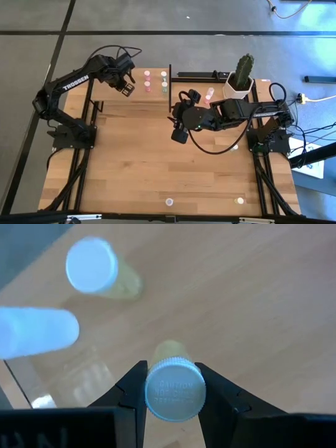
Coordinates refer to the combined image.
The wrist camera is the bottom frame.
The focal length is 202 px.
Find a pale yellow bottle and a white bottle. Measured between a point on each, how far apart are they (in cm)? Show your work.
Pale yellow bottle: pixel (173, 387), depth ~ 8.4 cm
White bottle: pixel (25, 331), depth ~ 11.8 cm
Difference in the image plane ~ 8.8 cm
Depth difference = 11.8 - 8.4 = 3.4 cm
Straight-line distance = sqrt(difference in the image plane**2 + depth difference**2) = sqrt(8.8**2 + 3.4**2) = 9.4 cm
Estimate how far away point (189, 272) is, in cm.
14.8
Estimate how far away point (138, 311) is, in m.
0.159
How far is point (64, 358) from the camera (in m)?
0.177
